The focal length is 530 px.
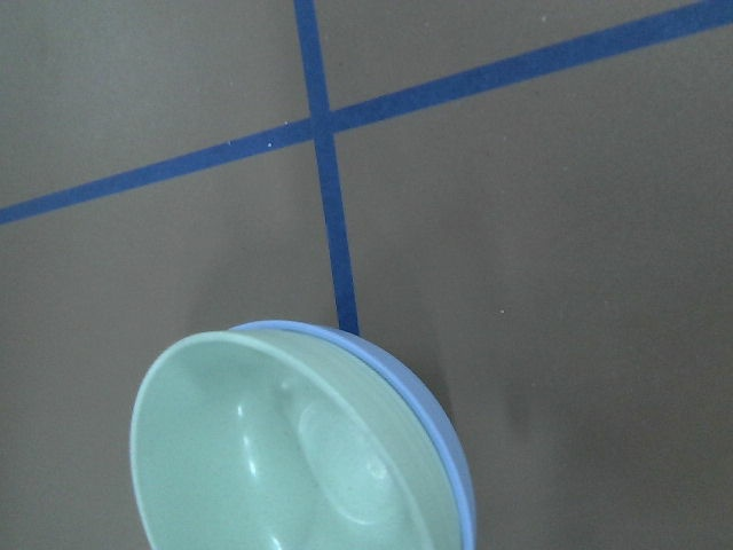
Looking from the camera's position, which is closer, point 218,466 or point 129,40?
point 218,466

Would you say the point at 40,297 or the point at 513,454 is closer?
the point at 513,454

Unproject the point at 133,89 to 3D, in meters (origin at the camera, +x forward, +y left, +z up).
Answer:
(0.316, 0.140, 0.110)

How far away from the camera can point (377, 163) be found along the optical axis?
25.6 centimetres

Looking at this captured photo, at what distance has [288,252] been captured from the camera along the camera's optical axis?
0.281m

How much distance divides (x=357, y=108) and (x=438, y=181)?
55mm

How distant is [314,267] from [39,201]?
215 millimetres

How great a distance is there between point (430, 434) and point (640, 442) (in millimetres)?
100

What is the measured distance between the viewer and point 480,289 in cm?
24.0

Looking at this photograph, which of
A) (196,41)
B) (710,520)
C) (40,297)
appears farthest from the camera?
(40,297)

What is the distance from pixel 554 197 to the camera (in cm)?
22.5

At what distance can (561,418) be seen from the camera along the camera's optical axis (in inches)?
9.06

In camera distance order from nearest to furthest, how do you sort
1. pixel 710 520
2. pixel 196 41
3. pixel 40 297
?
pixel 710 520 < pixel 196 41 < pixel 40 297

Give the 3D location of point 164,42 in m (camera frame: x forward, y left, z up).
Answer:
(0.305, 0.117, 0.133)

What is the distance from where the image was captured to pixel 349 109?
26.0cm

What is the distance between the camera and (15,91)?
35.9cm

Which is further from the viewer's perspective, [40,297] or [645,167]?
[40,297]

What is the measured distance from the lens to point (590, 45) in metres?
0.215

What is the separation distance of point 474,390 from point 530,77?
0.141 m

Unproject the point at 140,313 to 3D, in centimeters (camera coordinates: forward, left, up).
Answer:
(32.8, 14.0, -2.5)

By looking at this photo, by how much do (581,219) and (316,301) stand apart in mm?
134

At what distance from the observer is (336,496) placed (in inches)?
9.60

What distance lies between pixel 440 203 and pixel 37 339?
0.304 m
